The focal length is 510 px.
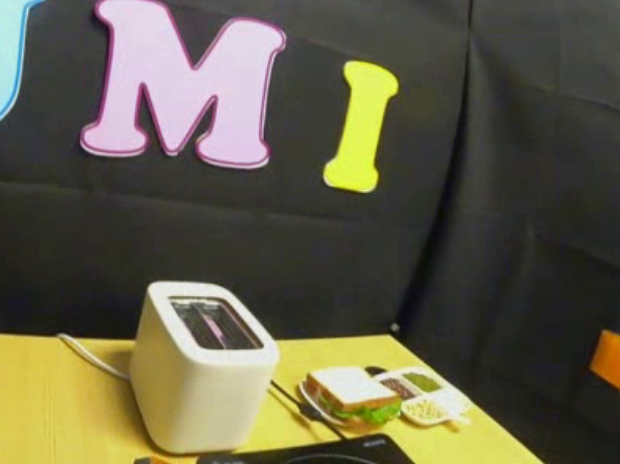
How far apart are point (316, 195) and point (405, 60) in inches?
17.82

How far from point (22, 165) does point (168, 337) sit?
0.431 meters

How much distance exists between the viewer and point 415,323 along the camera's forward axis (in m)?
1.372

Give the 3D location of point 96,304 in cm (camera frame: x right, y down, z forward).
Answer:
(-38.8, 15.7, 85.9)

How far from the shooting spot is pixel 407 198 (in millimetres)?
1264

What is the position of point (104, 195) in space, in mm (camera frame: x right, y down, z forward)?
(-352, -74, 813)

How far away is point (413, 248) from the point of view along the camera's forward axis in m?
1.329

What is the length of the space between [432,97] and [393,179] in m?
0.274

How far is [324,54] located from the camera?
1010 millimetres

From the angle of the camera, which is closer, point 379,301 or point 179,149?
point 179,149

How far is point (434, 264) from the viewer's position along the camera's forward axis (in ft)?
4.474

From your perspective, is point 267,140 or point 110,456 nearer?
point 110,456

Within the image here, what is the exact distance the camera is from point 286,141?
100.1 centimetres

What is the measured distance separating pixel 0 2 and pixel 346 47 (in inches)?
27.70

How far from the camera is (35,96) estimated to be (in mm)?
695

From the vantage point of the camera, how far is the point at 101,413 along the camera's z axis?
1.932 feet

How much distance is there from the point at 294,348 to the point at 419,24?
916 millimetres

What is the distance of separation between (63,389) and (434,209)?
1.049 metres

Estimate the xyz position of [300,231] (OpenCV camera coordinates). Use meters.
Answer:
(-0.020, -0.002, 1.080)

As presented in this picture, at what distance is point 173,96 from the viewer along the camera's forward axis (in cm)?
83.8

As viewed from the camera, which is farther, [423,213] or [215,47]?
[423,213]

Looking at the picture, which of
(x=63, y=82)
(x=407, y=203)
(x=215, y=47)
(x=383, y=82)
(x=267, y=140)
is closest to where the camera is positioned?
(x=63, y=82)

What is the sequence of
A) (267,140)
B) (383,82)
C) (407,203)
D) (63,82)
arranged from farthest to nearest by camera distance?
(407,203) → (383,82) → (267,140) → (63,82)
